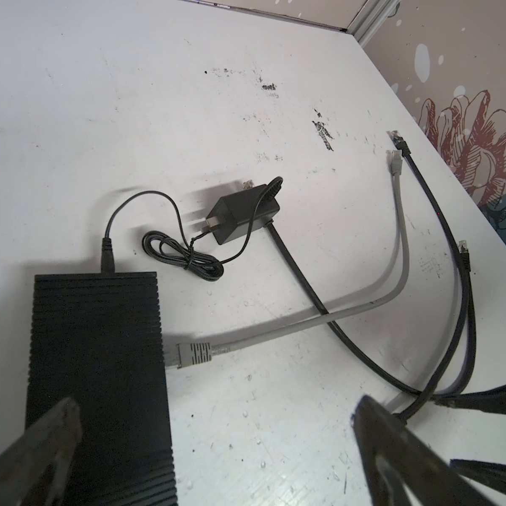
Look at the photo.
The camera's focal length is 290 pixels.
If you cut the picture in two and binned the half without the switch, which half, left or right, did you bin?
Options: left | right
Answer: right
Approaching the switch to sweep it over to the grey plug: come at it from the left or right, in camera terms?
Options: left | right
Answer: left
